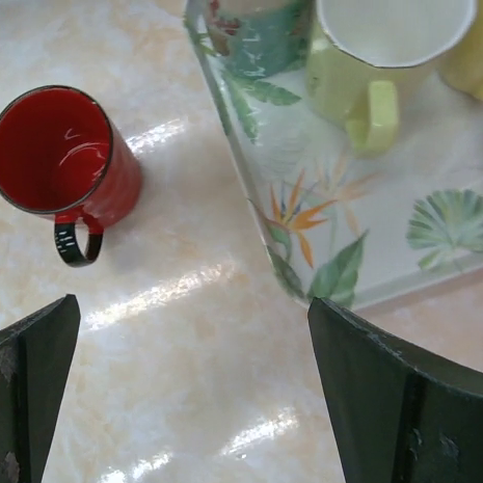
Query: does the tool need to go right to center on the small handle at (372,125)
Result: Yes.
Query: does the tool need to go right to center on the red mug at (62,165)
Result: No.
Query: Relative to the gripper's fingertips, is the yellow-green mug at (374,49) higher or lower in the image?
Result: Higher.
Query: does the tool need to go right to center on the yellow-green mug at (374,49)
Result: Yes.
